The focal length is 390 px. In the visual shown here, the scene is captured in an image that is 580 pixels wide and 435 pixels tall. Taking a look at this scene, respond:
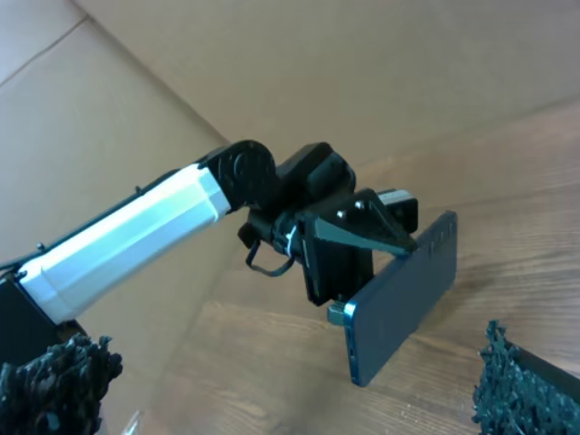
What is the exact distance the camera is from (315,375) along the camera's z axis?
0.58 m

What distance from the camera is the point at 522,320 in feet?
1.33

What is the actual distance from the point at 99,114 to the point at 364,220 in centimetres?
88.1

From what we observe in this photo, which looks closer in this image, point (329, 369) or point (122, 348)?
point (329, 369)

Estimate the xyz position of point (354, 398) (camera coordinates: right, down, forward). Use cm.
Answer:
(8.4, 23.3, 50.3)

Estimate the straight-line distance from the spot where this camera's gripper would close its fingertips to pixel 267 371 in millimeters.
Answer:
620

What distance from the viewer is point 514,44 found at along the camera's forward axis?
1.700ft

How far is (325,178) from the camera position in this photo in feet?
1.41

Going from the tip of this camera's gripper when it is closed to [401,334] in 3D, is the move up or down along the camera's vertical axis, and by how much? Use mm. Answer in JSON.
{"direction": "down", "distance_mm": 57}

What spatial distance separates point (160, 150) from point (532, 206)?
2.897 ft

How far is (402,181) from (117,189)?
68.8 cm

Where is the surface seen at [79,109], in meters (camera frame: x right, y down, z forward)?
(-0.509, -0.262, 0.950)

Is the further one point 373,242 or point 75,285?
point 75,285

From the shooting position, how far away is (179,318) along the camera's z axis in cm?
102.5

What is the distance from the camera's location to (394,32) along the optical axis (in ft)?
1.93

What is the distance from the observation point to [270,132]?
95.6cm

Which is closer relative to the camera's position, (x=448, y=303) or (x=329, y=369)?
(x=448, y=303)

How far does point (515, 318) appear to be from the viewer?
16.24 inches

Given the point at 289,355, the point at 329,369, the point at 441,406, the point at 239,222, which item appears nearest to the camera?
the point at 441,406

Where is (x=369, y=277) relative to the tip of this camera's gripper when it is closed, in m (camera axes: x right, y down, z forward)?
(0.076, 0.024, 0.289)

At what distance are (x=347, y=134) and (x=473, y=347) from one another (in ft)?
1.71

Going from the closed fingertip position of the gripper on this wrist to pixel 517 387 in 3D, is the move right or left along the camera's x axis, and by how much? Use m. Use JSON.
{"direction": "right", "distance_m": 0.046}

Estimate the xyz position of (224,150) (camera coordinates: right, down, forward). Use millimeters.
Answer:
(-62, -64, 375)

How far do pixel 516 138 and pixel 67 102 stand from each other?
0.95m

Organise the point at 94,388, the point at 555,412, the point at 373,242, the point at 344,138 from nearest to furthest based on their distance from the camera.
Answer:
the point at 555,412 < the point at 94,388 < the point at 373,242 < the point at 344,138

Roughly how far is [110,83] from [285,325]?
0.76m

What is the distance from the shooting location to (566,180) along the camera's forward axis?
0.47 m
